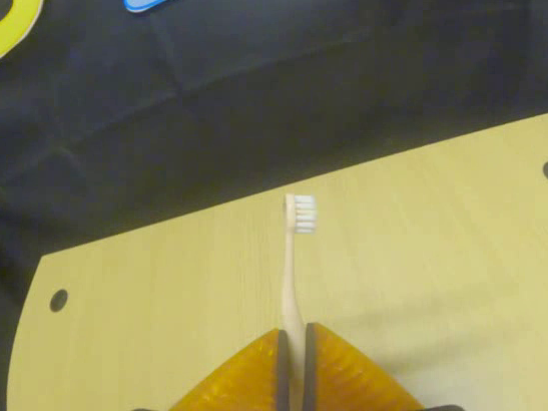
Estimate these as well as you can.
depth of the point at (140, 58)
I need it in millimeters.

Approx. 422 millimeters

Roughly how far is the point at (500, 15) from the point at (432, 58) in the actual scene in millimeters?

Approx. 188 millimeters

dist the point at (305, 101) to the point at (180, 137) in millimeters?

Approx. 220 millimeters

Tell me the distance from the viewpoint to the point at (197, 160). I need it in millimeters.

Approx. 560 millimeters

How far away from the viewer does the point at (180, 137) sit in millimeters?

Approx. 526 millimeters

